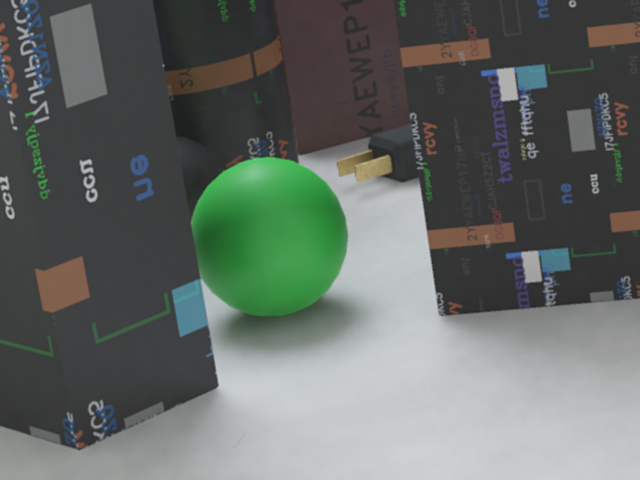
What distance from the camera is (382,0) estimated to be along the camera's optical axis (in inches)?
41.27

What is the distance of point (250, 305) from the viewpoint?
0.85 meters

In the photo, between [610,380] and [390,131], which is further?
[390,131]

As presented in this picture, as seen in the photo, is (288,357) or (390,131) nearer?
(288,357)

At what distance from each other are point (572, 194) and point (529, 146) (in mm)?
20

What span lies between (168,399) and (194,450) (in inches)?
1.45

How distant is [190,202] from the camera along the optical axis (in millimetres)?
923

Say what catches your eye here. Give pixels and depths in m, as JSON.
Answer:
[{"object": "ball", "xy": [269, 237], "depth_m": 0.834}]

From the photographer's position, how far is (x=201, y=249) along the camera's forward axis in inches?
33.32

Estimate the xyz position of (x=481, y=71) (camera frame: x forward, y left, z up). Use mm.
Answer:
(811, -50, 52)

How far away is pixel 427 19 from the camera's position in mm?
808

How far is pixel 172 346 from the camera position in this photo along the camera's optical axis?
79.2cm

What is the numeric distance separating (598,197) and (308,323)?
105 millimetres

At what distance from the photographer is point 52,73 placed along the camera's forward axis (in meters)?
0.75

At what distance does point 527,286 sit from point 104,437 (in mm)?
147

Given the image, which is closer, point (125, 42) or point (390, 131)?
point (125, 42)

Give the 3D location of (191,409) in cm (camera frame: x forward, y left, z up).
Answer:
(79.3, 3.9, -5.1)

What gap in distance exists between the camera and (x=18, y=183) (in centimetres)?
75.2
